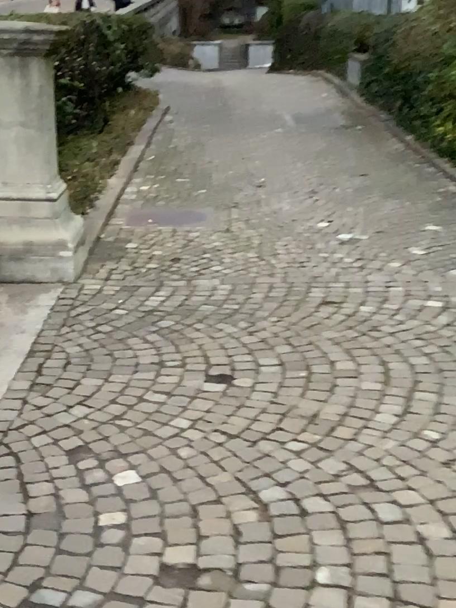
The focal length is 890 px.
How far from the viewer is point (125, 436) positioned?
335 centimetres

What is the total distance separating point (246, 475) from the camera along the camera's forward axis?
10.1ft

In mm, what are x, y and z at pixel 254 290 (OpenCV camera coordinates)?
(150, -76, 5014)

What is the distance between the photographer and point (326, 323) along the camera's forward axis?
454 centimetres

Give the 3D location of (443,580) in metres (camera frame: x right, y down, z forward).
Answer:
(0.60, 0.77, 2.47)

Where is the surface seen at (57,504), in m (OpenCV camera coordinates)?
(-0.56, 0.66, 2.87)

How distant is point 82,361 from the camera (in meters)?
4.05

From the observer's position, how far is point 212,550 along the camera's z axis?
8.59 feet

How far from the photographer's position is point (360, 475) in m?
3.06

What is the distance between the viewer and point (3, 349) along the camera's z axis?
4168 mm

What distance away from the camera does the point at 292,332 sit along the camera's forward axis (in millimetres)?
4428

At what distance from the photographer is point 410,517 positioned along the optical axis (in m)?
2.79
